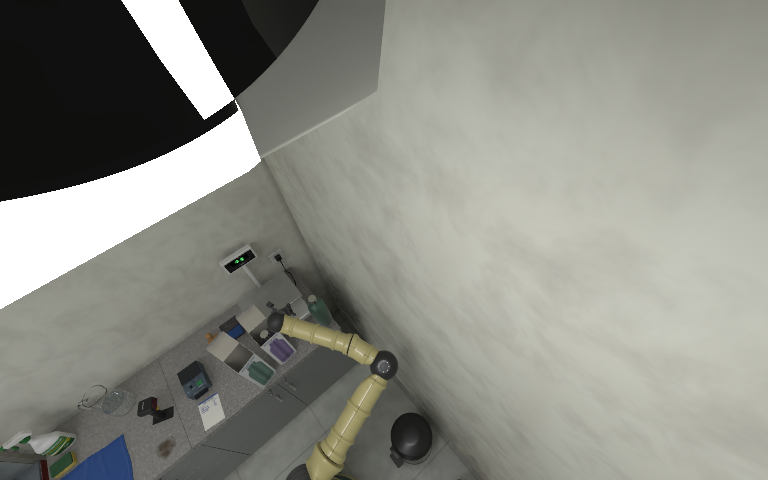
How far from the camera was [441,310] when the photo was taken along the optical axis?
905 millimetres

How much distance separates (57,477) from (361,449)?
1.59 m

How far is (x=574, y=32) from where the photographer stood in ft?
0.90

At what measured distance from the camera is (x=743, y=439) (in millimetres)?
375

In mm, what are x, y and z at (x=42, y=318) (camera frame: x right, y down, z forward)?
(-1422, 327, 1383)

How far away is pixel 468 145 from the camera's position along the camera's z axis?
0.45 metres

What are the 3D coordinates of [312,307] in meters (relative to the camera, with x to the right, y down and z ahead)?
(-0.377, 0.355, 1.750)

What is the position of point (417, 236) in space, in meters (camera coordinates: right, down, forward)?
(0.075, -0.008, 0.749)

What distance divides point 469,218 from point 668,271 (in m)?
0.27

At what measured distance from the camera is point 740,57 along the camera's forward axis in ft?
0.69

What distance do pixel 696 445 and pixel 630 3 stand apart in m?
0.54

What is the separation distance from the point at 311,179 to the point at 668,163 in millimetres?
1033

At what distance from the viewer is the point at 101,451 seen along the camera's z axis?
5.378 ft

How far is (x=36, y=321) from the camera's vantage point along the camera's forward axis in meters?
1.38

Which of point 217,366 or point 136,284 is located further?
point 217,366

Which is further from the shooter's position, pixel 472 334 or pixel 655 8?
pixel 472 334

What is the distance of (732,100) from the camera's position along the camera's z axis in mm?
224

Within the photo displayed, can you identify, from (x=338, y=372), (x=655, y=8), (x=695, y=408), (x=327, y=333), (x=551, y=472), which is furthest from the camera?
(x=338, y=372)

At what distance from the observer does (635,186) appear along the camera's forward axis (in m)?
0.31

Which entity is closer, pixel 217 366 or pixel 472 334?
pixel 472 334

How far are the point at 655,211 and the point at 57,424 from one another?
2.61 metres

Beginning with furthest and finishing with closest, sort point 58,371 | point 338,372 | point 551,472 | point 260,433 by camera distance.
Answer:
point 338,372 → point 260,433 → point 58,371 → point 551,472

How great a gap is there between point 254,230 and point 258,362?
2.275 feet
